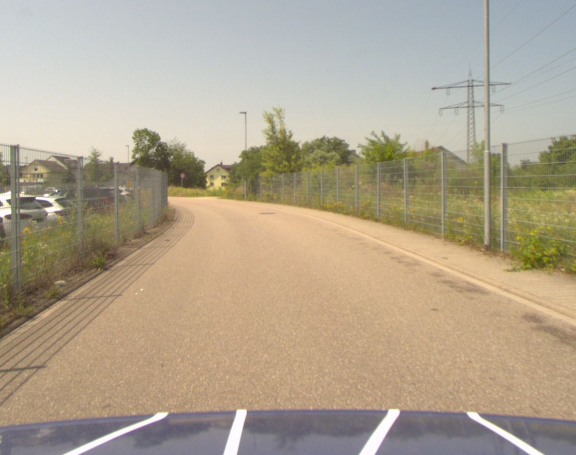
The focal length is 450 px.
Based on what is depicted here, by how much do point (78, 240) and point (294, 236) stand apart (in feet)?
22.1

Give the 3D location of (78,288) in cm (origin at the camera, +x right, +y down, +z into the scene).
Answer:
(-346, 99, 721)

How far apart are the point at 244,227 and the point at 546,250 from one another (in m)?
10.3

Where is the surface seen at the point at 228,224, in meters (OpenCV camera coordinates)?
(-2.41, -0.12, 17.69)

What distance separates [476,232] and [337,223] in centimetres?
707

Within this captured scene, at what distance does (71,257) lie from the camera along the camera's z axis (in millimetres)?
7845

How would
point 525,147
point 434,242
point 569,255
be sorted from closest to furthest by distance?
1. point 569,255
2. point 525,147
3. point 434,242

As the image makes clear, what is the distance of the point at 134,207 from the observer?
12.4m

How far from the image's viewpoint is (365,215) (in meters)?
17.5

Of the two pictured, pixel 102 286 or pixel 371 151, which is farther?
pixel 371 151

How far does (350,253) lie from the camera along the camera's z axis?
10270mm

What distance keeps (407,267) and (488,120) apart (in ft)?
10.8

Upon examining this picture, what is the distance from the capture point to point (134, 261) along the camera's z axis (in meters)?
9.89

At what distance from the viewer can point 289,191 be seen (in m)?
29.5

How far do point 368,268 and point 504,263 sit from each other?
7.71ft

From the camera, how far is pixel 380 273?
8.08 m

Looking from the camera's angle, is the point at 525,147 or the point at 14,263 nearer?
the point at 14,263

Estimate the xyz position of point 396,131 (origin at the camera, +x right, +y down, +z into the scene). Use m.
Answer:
(7.28, -6.59, 31.24)

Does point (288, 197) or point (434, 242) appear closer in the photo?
point (434, 242)

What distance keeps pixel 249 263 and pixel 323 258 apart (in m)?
1.61

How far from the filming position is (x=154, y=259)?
9967 mm

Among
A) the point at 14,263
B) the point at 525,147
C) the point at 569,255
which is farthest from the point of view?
the point at 525,147

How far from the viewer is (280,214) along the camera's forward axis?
2218 centimetres
